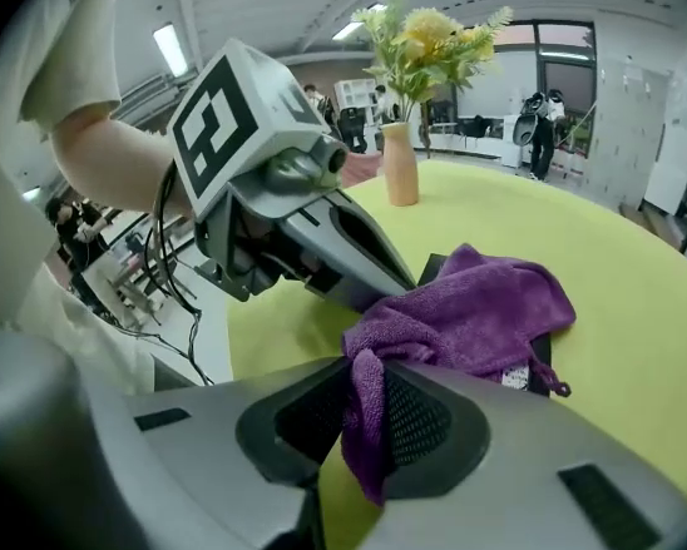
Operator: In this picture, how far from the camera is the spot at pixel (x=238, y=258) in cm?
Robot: Approximately 11.8 centimeters.
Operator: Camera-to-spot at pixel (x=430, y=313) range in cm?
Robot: 10.8 centimeters from the camera.
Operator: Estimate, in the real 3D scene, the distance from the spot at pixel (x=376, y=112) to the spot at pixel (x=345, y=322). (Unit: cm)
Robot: roughly 554.9 centimeters
